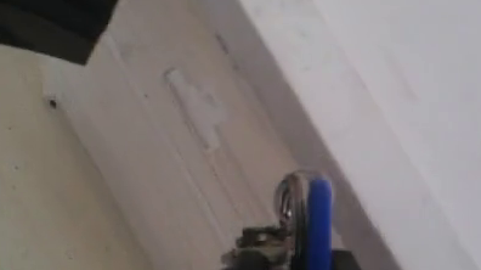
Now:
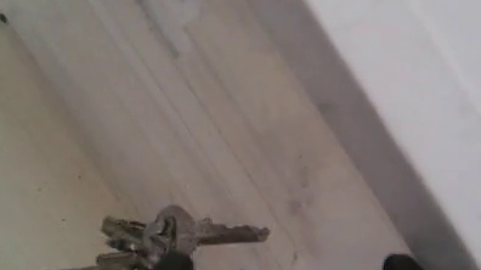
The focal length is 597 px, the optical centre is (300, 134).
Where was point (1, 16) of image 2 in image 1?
[52, 102]
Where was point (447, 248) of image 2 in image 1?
out of view
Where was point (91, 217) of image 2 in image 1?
out of view
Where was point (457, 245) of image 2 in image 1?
out of view
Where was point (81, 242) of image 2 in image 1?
out of view
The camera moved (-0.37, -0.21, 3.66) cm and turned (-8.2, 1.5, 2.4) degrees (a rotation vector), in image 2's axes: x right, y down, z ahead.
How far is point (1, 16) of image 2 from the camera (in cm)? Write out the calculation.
Match in image 1: (52, 102)
Lens distortion: small
Corrected for the turn = (52, 102) rotated by (8.2, -1.5, -2.4) degrees = (26, 25)
Parallax in x = 26 - 1 = 25 px
Pixels from centre = 26 - 300 = -274 px
Depth = (focal length · move right - pixels from centre · move ahead) / parallax = (597 · (-0.37) - (-274) · 3.66) / 25 = (-220.89 - (-1002.84)) / 25 = 781.95 / 25 = 31.3 cm
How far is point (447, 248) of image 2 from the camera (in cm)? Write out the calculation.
Match in image 1: out of view, so can't triangulate
Estimated depth ≈ 10.9 cm
